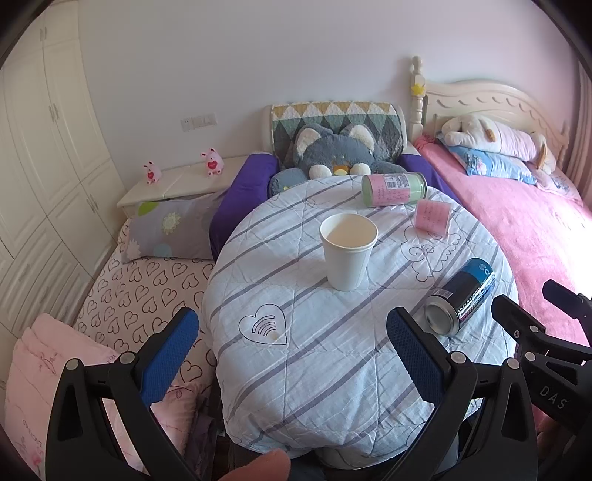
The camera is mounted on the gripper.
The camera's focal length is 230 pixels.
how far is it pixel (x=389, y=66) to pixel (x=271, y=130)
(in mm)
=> 771mm or so.
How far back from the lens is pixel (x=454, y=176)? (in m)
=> Roughly 0.809m from the viewpoint.
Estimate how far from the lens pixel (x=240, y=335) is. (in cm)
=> I'd estimate 28.4cm.
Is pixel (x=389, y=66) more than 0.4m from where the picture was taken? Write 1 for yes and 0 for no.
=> 1
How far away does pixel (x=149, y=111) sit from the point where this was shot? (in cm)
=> Somewhere near 116.7cm.
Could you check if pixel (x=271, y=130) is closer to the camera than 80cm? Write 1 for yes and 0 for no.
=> 0
